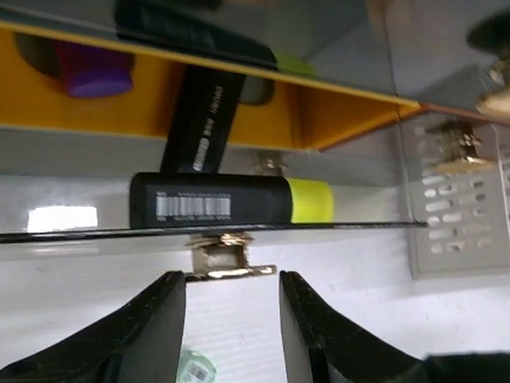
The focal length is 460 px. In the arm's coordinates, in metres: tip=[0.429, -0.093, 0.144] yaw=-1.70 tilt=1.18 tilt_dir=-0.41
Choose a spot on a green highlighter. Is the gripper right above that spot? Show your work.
Green highlighter: at (198, 373)
Going straight down, the gripper lands at: (204, 283)
Offset right in the image ≈ 0.052 m
Offset up in the image ≈ -0.042 m
Image right, in the arm's axes = (cos(yaw), sin(yaw)) = (cos(-1.70), sin(-1.70)) = (-0.129, -0.992)
Image up, in the arm's axes = (-sin(yaw), cos(yaw)) = (0.992, -0.129)
Move = offset right * image right + offset up * image up = 0.052 * (-0.129, -0.992) + (-0.042) * (0.992, -0.129) = (-0.048, -0.046) m
New position = tip + move = (0.429, -0.093) + (-0.048, -0.046) = (0.381, -0.139) m
Distance to move = sqrt((-0.048)^2 + (-0.046)^2) = 0.066 m
Lined up (within 0.02 m)? 0.066 >= 0.02, so no
